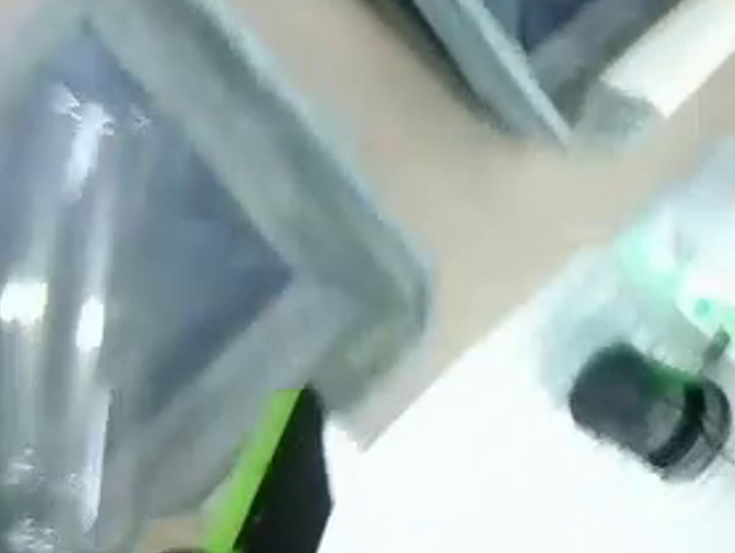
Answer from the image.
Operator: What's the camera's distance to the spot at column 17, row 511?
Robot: approx. 44.5 centimeters
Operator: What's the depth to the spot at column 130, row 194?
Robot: approx. 43.4 centimeters
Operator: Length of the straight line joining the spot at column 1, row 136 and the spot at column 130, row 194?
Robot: approx. 6.6 centimeters
